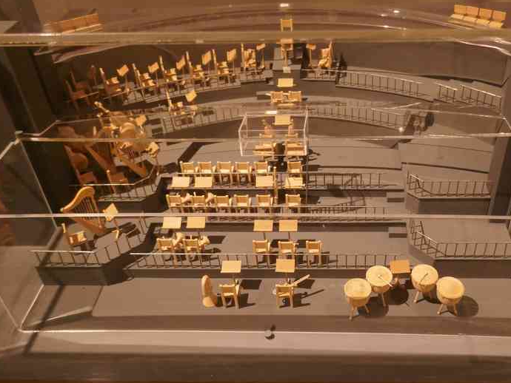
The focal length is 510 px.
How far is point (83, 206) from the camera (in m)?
0.731
